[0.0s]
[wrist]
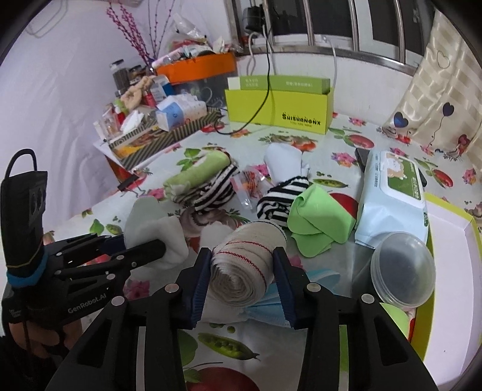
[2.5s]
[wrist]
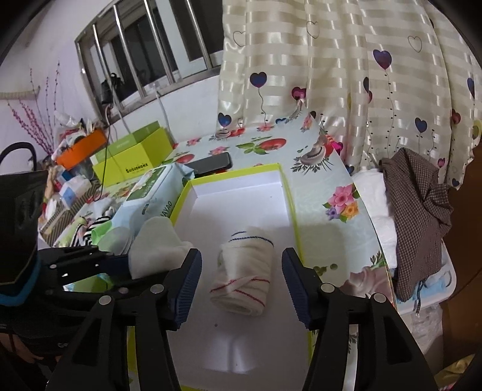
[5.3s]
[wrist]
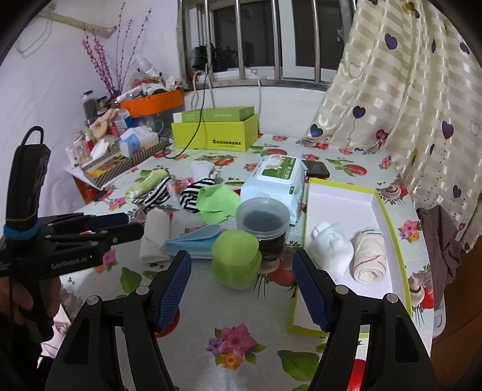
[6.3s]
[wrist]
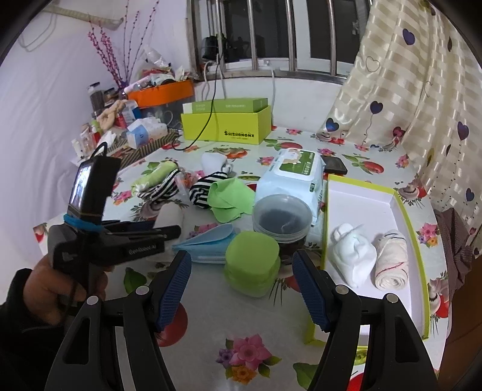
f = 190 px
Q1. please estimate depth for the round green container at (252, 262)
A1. about 0.161 metres

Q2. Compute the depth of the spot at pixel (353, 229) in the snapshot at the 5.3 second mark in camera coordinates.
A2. about 0.274 metres

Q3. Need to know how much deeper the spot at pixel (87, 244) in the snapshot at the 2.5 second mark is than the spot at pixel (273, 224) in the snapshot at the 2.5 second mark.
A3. about 0.038 metres

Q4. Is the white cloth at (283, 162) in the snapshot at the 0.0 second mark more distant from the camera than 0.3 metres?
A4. no

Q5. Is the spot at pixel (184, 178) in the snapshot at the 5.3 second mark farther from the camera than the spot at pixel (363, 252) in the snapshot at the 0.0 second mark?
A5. yes

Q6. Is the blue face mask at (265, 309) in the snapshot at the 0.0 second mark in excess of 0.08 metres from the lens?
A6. yes

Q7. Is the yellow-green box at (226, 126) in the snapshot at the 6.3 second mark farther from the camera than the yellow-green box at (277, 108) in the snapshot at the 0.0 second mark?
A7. yes

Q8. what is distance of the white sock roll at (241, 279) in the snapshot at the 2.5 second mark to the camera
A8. about 0.129 metres

